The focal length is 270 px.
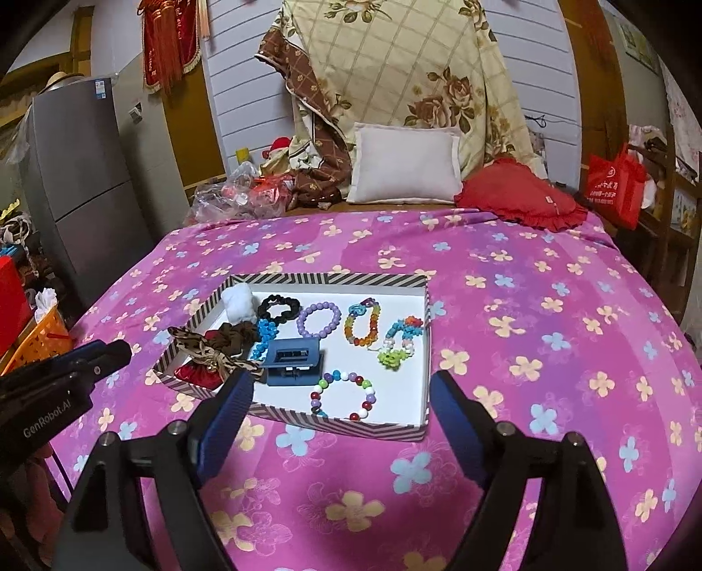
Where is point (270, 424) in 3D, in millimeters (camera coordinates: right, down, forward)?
(-71, 127, 251)

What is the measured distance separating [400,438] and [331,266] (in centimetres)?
33.5

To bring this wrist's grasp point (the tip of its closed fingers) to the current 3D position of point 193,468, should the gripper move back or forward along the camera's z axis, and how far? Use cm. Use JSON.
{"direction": "back", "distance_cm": 6.9}

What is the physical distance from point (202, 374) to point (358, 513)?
0.241 meters

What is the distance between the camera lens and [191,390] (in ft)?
0.871

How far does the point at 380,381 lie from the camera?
0.906ft

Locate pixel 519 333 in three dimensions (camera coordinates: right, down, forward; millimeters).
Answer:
(235, 42, 290)

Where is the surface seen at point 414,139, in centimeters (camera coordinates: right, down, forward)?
(28.3, -60.0, 84.6)

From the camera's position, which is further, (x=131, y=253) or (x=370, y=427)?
(x=131, y=253)

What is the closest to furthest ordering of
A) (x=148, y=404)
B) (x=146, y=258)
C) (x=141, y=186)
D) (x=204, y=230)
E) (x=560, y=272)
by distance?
(x=148, y=404)
(x=560, y=272)
(x=146, y=258)
(x=204, y=230)
(x=141, y=186)

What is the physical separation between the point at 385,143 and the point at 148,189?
1.556 metres

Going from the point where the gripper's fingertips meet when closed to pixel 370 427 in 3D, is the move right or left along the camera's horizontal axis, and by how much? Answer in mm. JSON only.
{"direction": "right", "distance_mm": 25}

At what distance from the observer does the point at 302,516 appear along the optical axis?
0.558 ft

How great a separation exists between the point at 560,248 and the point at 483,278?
0.868 ft

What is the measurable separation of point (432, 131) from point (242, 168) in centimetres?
78.6

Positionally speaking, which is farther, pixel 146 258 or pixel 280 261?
pixel 146 258

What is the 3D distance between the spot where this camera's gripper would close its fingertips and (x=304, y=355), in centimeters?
18.7

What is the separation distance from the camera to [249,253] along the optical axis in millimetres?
609

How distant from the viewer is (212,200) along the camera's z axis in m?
0.873

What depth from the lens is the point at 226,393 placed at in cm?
9.3

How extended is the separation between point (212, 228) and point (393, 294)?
2.413ft

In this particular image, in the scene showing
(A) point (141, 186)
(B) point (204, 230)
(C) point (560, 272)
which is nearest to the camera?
(C) point (560, 272)

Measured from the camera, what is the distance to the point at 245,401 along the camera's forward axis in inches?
4.08

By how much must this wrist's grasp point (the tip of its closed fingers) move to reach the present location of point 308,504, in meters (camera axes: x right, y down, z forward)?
(-0.027, 0.136, 0.049)

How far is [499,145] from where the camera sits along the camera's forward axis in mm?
739

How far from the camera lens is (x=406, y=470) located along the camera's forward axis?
19.3cm
